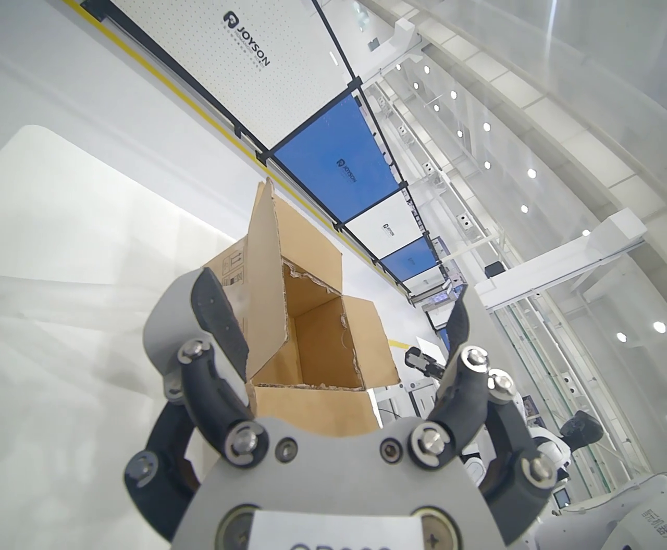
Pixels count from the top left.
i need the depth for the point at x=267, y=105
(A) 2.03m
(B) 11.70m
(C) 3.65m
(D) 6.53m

(A)

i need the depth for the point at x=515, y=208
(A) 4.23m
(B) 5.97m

(B)

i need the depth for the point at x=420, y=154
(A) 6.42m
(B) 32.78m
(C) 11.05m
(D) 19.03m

(A)

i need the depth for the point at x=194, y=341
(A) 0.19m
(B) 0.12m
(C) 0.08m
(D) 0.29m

(C)

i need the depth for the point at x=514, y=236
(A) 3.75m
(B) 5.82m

(B)

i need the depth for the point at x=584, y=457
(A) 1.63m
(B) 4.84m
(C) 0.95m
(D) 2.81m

(B)

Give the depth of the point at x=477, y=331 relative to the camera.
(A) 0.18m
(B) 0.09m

(B)

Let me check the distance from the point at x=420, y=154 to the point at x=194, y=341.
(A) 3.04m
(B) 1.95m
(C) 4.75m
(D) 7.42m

(D)

